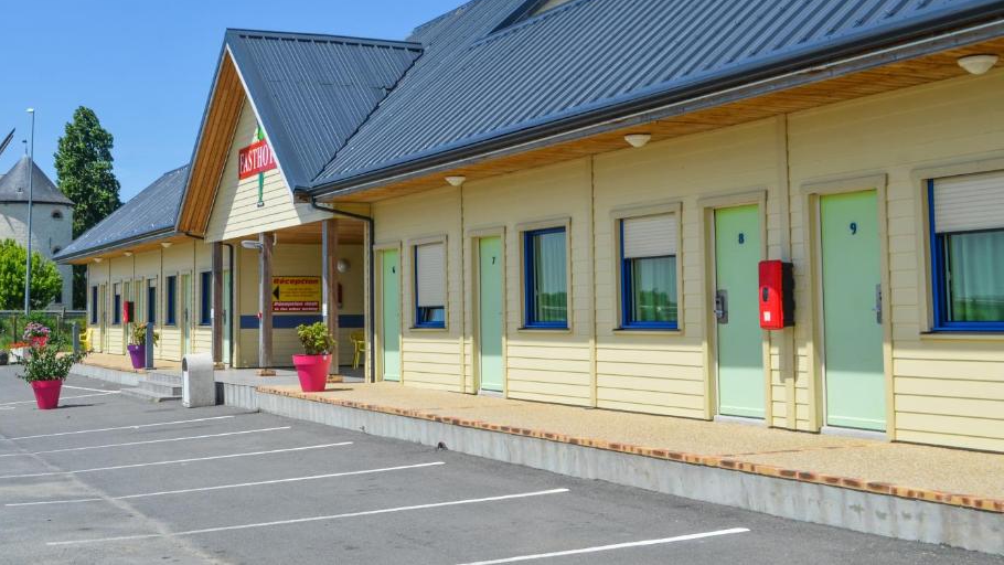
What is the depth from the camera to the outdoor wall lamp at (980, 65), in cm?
932.8
